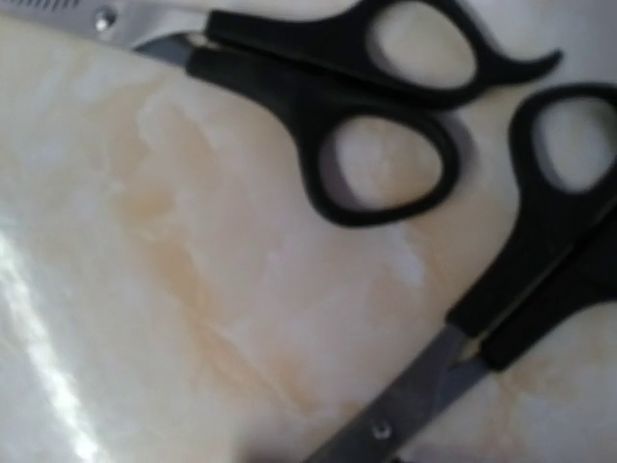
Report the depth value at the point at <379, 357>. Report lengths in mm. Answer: 96 millimetres.
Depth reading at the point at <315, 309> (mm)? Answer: 98 millimetres.
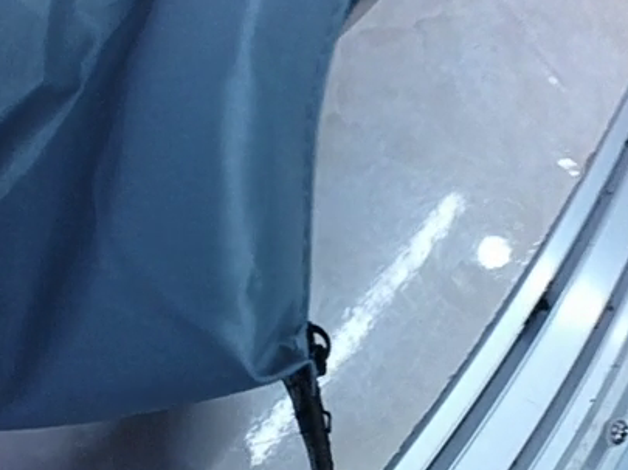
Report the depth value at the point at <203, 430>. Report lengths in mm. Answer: 147 millimetres.
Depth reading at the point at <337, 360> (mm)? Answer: 162 millimetres.
